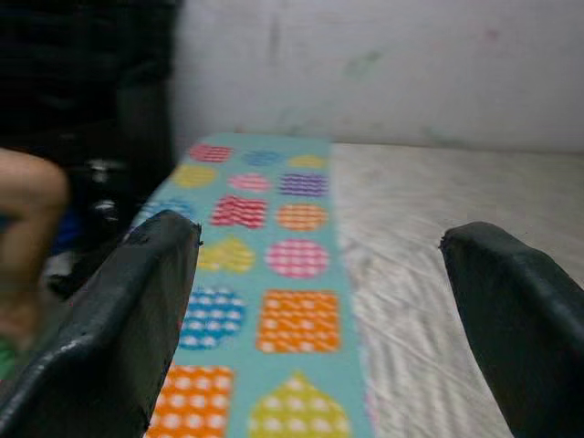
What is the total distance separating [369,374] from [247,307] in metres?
0.232

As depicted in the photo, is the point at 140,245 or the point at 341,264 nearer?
the point at 140,245

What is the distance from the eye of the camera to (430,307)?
0.664m

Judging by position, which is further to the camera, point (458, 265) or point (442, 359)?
point (442, 359)

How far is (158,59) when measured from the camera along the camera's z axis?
103.1 cm

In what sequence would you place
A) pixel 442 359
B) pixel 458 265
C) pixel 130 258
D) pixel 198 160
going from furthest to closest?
1. pixel 198 160
2. pixel 442 359
3. pixel 458 265
4. pixel 130 258

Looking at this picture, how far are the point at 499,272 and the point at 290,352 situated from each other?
53.7 cm

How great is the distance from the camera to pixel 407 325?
627mm

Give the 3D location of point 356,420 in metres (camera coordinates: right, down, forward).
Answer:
(0.083, 0.262, 0.480)

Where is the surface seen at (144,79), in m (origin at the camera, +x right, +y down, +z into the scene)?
(-0.404, -0.376, 1.017)

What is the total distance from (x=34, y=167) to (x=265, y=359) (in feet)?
2.176

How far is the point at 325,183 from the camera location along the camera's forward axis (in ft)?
3.530

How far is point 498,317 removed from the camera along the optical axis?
0.252 feet

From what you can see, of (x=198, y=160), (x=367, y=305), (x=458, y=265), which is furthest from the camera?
(x=198, y=160)

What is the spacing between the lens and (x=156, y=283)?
70mm

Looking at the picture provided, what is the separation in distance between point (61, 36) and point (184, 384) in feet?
2.954

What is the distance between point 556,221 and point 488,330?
1059mm

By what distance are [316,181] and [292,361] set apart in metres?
0.621

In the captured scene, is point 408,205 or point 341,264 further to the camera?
point 408,205

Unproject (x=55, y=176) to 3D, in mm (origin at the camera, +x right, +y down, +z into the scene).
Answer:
(-529, -91, 829)

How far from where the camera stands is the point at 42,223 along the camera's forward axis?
0.845 meters

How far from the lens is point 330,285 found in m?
0.711

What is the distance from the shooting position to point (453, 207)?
3.213ft
